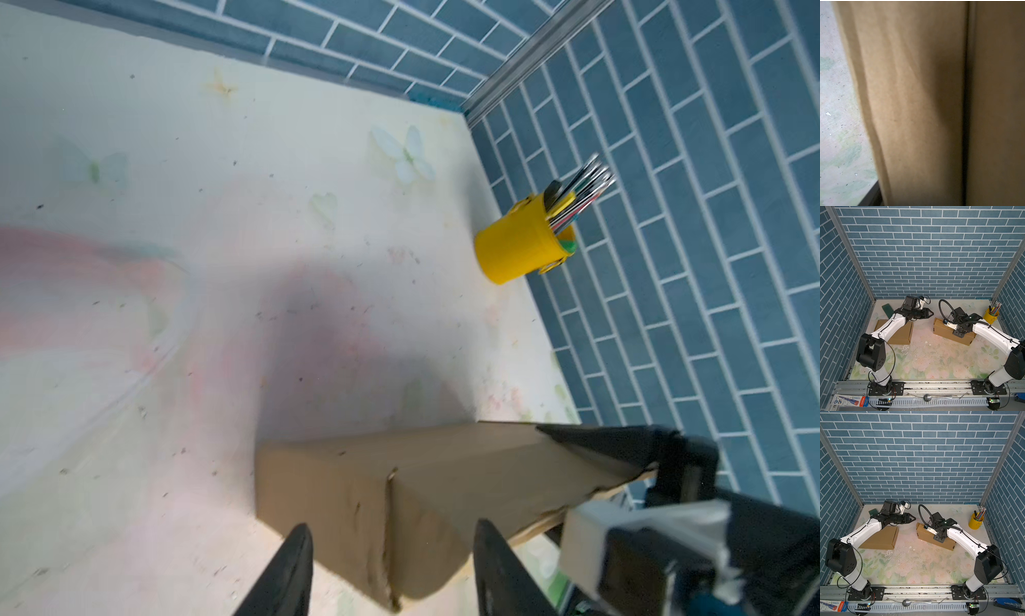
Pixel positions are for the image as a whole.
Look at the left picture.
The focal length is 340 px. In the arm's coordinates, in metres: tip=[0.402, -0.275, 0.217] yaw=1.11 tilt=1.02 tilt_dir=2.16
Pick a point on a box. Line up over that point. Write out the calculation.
Box: at (443, 480)
Where the gripper would land: (200, 501)
Error right in the image: about 0.060 m
Error up in the image: about 0.013 m
Image right, in the arm's axes = (cos(yaw), sin(yaw)) = (cos(1.11), sin(1.11)) = (0.445, 0.896)
Image up, in the arm's axes = (-sin(yaw), cos(yaw)) = (-0.896, 0.445)
Move = error right * image right + error up * image up = 0.060 * (0.445, 0.896) + 0.013 * (-0.896, 0.445) = (0.015, 0.060) m
New position = tip + move = (0.402, -0.275) + (0.015, 0.060) = (0.417, -0.215) m
Length of the move = sqrt(0.015^2 + 0.060^2) = 0.062 m
Lined up before moving (within 0.02 m)? 0.062 >= 0.02, so no
